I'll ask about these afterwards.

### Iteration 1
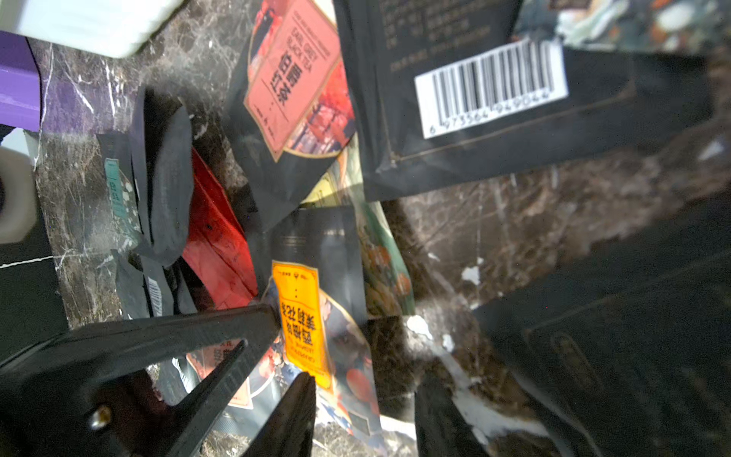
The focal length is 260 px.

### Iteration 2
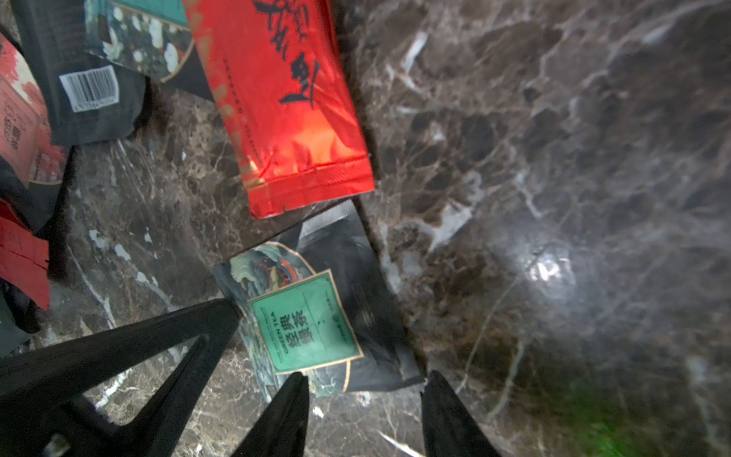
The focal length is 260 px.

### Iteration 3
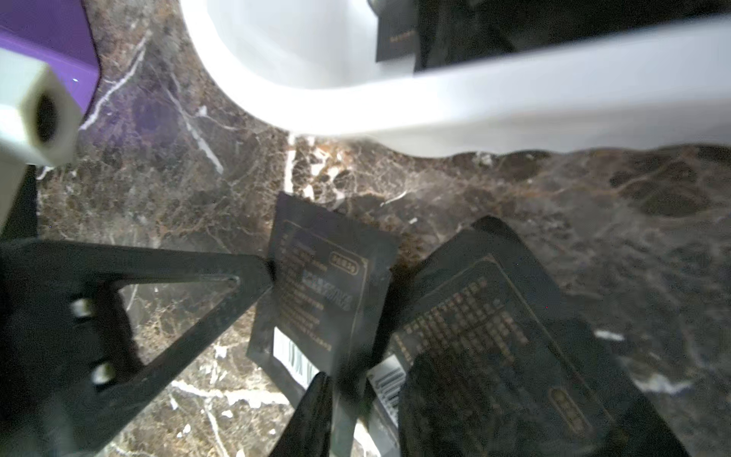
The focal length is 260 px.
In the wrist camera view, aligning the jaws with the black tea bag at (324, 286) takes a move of 2cm left and 2cm up.
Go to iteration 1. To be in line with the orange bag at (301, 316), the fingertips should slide 3cm left.
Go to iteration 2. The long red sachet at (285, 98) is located 10cm from the end effector's fingertips.
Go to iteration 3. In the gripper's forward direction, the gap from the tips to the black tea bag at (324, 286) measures 3cm.
